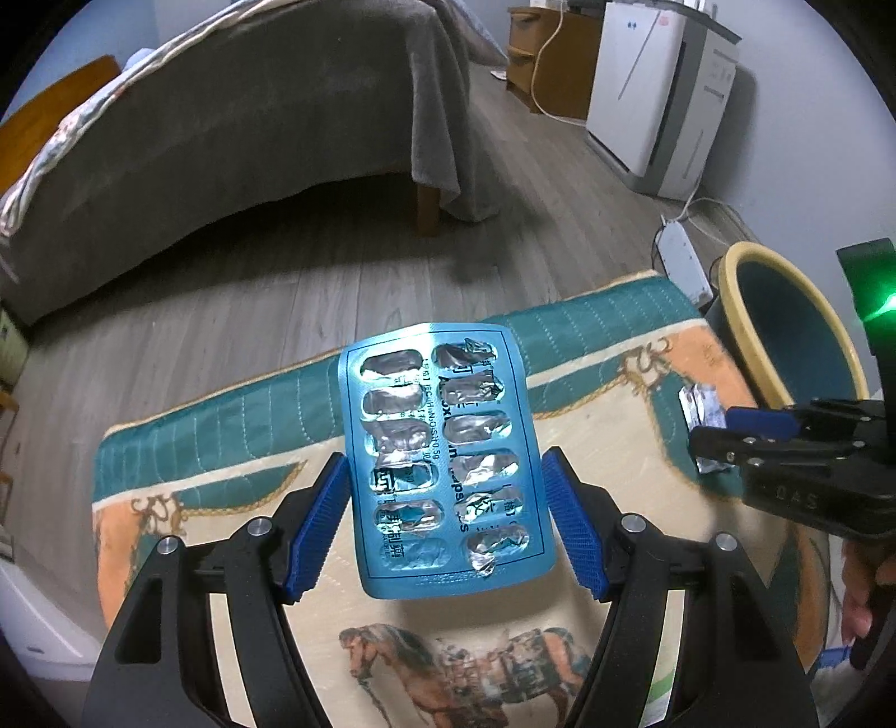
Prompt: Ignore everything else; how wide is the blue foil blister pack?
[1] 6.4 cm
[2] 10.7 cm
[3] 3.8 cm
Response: 1

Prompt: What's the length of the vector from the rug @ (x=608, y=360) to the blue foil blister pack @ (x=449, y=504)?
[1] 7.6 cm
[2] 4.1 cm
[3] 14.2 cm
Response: 3

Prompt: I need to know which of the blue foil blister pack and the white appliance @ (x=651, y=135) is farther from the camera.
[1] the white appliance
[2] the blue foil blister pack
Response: 1

